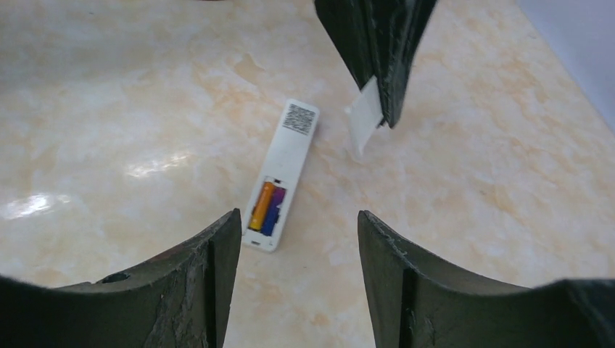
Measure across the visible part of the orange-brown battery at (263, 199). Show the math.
Physical size ≈ 4.4 cm
Edge pixels: (253, 230), (269, 182)
Size in the image = √((269 - 253)² + (230 - 182)²) = 51 px
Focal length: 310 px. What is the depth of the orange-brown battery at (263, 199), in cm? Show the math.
Distance = focal length × physical size / size in the image = 310 × 4.4 / 51 = 26.7 cm
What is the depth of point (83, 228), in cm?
25.1
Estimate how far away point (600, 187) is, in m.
0.398
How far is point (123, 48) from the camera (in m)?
0.316
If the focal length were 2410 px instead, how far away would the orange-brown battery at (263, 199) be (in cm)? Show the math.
Distance = focal length × physical size / size in the image = 2410 × 4.4 / 51 = 207.9 cm
